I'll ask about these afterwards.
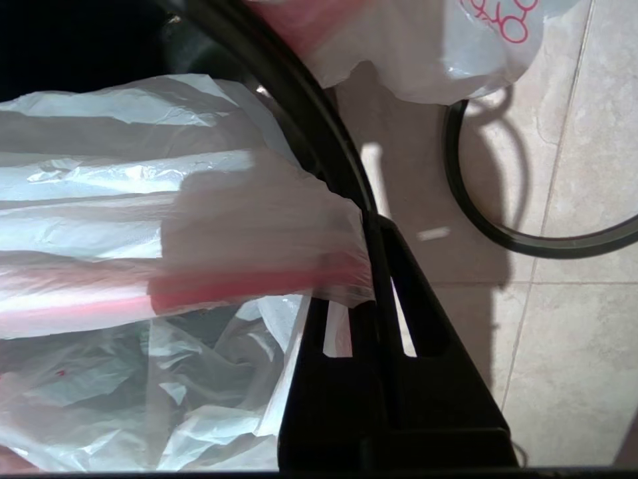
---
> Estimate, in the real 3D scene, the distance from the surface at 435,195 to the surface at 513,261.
119 millimeters.
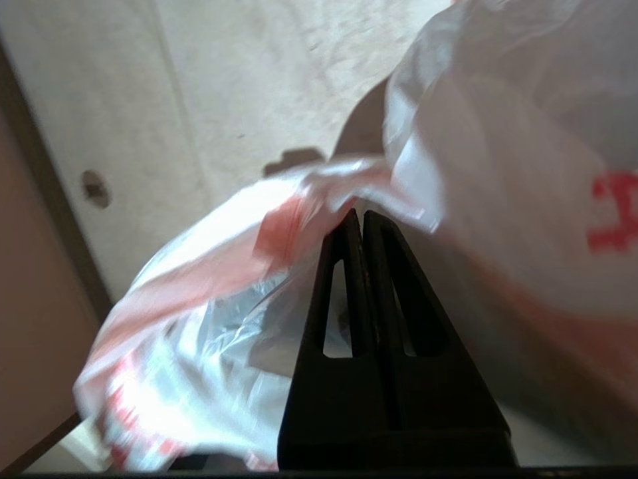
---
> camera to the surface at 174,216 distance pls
573 millimeters.
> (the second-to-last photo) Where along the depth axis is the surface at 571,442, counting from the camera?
594 millimeters.
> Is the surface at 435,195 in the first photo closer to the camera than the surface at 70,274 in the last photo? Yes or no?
Yes.
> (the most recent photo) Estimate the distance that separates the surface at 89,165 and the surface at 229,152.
271 millimeters.
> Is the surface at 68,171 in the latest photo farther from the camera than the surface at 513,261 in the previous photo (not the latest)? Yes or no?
Yes.
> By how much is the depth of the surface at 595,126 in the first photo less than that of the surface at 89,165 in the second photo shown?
232 millimeters.
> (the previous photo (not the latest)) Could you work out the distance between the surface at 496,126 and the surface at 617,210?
159 millimeters.
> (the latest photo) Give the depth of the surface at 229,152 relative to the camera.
471 millimeters.
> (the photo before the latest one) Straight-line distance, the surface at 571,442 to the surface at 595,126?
457 millimeters.
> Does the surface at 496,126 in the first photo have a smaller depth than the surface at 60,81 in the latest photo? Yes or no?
Yes.
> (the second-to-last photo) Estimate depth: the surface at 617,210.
421 millimeters.
